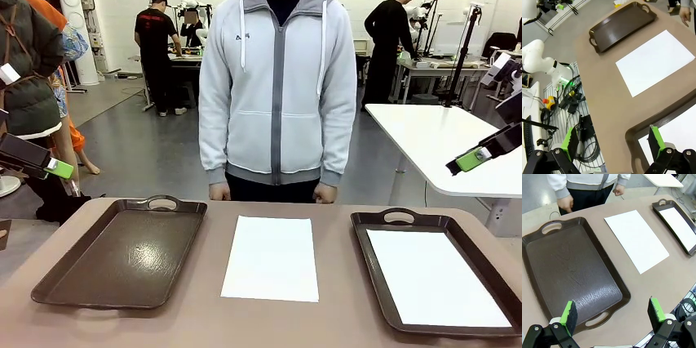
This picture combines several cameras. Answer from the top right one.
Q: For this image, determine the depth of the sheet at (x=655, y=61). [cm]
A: 51.5 cm
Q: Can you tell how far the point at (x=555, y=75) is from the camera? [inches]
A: 34.9 in
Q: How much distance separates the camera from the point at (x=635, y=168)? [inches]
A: 13.9 in
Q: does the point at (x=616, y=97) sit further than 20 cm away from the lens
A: Yes
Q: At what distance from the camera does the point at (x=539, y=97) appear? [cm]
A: 107.3 cm
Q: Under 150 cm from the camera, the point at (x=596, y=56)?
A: Yes
